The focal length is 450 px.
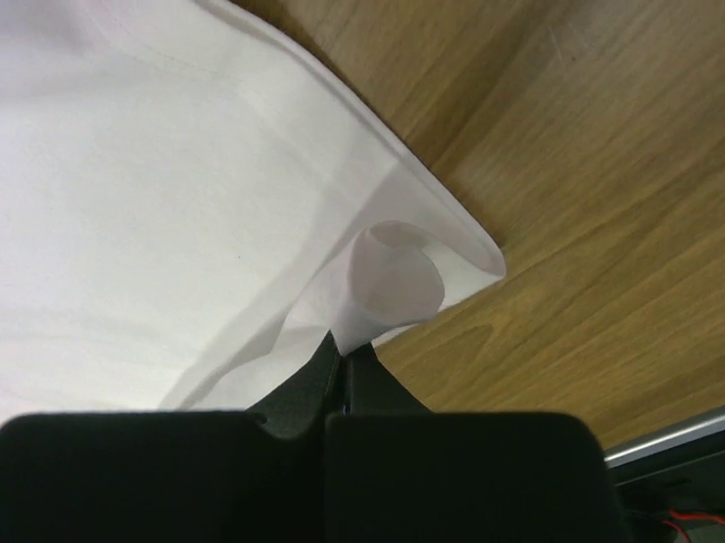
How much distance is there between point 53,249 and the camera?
0.686 ft

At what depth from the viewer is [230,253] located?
19.4cm

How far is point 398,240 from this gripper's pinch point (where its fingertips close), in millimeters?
44

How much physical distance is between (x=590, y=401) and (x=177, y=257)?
212 millimetres

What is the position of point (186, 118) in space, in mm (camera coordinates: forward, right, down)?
(156, -63, -55)

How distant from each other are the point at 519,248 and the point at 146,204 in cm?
15.2

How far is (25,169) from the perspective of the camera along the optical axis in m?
0.181

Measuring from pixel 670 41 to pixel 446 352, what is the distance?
0.479 feet

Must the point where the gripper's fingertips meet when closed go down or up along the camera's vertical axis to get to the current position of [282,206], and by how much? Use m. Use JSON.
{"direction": "up", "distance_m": 0.046}

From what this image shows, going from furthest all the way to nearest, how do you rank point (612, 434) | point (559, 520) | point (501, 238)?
point (612, 434) > point (501, 238) > point (559, 520)

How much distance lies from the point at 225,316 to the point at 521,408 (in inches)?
6.33

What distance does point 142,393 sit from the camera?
0.282 m

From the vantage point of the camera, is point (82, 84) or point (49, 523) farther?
point (82, 84)

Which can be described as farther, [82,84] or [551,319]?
[551,319]

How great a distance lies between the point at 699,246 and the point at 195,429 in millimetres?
185

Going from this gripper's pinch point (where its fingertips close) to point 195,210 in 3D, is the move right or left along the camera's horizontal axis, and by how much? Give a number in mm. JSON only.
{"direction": "left", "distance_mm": 64}

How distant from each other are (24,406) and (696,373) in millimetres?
418

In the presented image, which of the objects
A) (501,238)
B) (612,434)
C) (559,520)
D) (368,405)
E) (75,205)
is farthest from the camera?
(612,434)

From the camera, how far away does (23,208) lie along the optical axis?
19.5 cm

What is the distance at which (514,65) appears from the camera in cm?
13.1

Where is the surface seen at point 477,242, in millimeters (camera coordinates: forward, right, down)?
(171, 43, -12)

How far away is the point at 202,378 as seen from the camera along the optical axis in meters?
0.260

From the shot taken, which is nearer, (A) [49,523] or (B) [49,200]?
(A) [49,523]

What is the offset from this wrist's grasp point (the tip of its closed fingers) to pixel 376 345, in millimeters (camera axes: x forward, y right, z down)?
(70, 11, 16)

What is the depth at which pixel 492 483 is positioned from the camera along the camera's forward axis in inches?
1.21

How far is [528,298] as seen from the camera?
0.186m

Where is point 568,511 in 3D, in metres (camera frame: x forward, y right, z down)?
(0.029, 0.014, 0.016)
